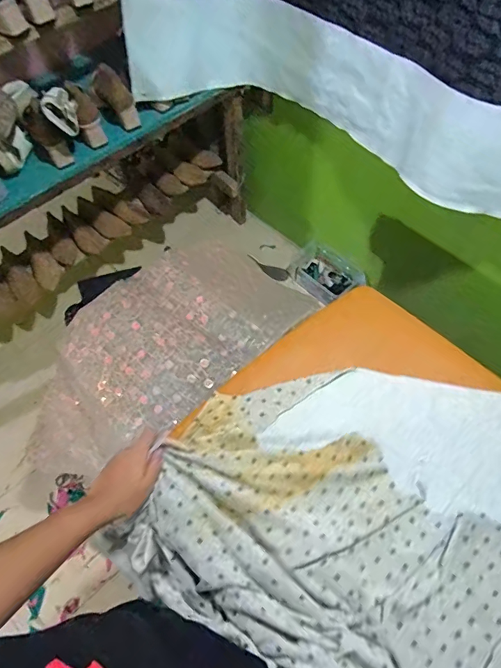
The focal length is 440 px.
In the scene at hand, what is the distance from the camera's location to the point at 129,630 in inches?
17.48

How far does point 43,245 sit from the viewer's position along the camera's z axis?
4.929 ft

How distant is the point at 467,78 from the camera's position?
2.449 feet

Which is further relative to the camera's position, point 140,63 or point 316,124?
point 316,124

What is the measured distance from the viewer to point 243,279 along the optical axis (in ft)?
3.217

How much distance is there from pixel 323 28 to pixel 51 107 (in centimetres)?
64.7

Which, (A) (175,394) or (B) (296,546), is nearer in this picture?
(B) (296,546)

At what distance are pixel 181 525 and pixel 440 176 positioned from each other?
33.05 inches

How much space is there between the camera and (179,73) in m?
1.137

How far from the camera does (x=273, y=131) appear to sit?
139.2 centimetres

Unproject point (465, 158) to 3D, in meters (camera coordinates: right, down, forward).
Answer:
(0.420, -0.344, 0.853)

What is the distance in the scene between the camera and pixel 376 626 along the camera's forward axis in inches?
19.12

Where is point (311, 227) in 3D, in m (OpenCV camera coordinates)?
(0.222, -0.388, 1.592)

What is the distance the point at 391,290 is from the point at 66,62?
1.229m

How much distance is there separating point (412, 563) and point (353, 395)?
22.4cm

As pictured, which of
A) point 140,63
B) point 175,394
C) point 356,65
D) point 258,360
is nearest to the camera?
point 258,360

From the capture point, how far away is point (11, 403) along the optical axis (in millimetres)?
1380

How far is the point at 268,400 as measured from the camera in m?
0.641

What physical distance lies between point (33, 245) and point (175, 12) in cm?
85.8

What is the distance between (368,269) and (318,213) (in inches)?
10.70

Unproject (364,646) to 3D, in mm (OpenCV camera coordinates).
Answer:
(122, 333, 465)

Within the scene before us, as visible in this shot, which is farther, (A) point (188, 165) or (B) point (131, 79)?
(A) point (188, 165)

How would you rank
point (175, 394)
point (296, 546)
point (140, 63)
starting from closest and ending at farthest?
point (296, 546)
point (175, 394)
point (140, 63)
